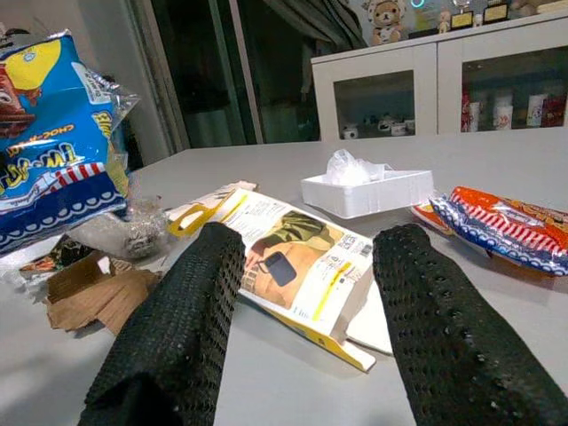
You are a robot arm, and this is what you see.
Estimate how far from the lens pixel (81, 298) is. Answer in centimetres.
30.6 centimetres
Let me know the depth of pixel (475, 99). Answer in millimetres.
1059 millimetres
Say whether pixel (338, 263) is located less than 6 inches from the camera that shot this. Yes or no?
no
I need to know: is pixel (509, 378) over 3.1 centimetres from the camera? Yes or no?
yes
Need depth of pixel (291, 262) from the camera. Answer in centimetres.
26.2 centimetres
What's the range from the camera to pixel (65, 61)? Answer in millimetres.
247 millimetres
